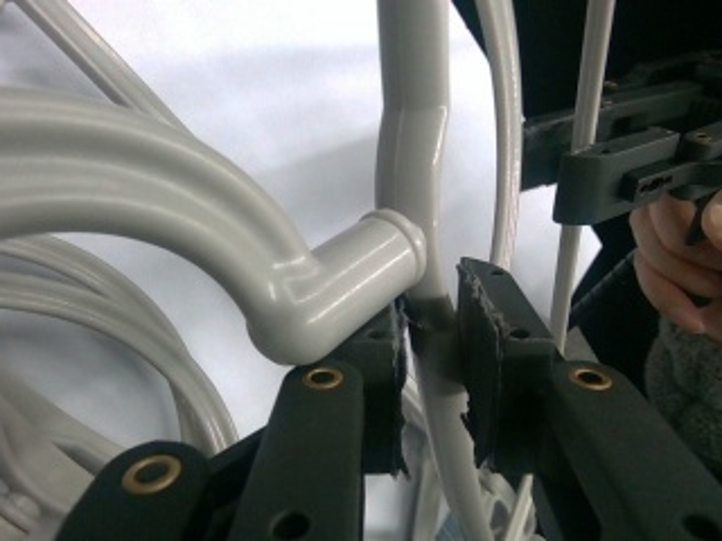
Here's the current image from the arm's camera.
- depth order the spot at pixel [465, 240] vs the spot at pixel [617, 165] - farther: the spot at pixel [465, 240]
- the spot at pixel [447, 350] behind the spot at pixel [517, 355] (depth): 29 mm
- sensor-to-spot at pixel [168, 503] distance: 52 mm
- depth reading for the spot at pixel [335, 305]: 77 mm
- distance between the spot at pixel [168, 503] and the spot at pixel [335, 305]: 35 mm
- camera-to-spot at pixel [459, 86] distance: 393 mm
